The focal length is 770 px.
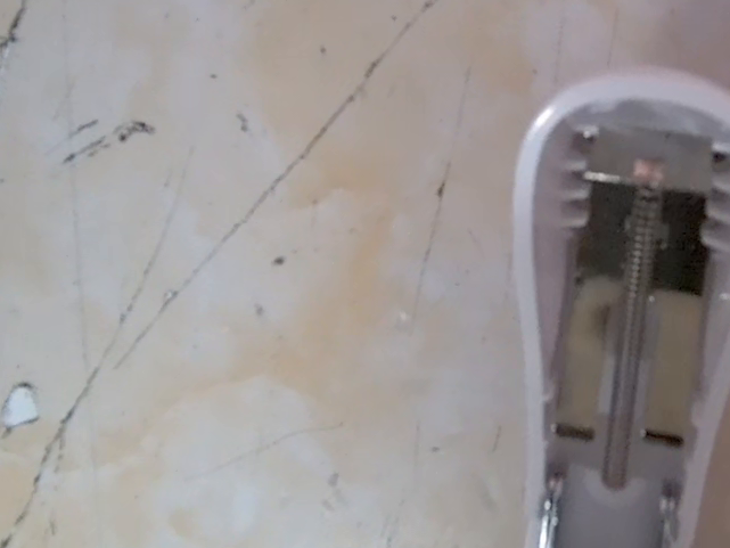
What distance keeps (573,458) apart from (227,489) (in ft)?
0.215

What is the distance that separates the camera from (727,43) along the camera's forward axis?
0.101 metres

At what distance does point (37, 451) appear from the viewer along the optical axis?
0.151 meters

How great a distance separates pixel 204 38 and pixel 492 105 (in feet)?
0.157

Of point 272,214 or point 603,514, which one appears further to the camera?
point 272,214

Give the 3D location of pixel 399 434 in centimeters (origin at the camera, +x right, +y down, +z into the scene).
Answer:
(0.7, 2.4, 12.6)

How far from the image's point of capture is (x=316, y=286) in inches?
5.08

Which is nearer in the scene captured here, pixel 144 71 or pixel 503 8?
pixel 503 8

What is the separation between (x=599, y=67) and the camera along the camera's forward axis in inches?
4.28

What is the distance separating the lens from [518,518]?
0.120 m

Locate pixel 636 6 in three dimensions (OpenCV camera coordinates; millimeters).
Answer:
(40, -37, 106)

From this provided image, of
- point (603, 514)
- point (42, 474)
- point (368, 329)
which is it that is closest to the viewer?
point (603, 514)

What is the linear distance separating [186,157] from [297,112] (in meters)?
0.020

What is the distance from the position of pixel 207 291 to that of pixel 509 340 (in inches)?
1.97

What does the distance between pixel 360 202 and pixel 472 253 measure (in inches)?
0.76

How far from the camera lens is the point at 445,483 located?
124 mm

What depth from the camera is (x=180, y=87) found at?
0.441ft

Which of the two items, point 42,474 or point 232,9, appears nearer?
point 232,9

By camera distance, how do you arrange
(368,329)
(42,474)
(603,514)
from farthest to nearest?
(42,474) > (368,329) > (603,514)

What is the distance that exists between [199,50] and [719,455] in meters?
0.101

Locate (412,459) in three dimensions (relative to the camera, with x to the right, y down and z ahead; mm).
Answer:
(9, 27, 126)

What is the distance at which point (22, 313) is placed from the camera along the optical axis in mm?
149

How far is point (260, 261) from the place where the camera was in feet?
0.434
